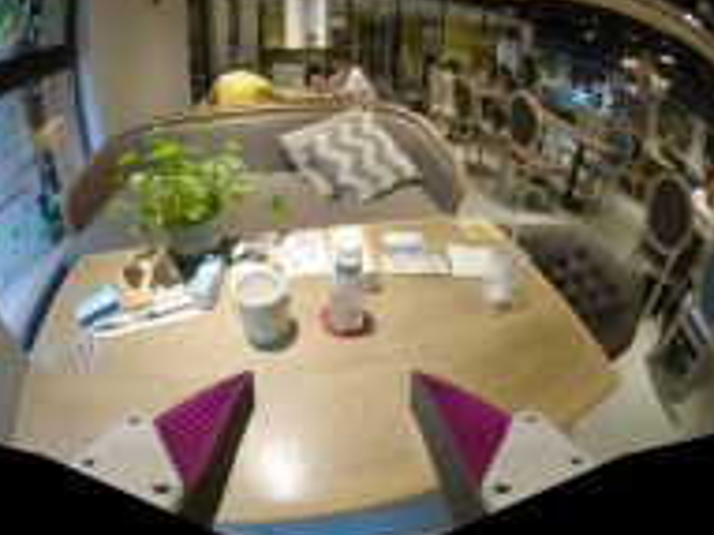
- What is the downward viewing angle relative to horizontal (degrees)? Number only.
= 40
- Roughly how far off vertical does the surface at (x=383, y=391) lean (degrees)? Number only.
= 90
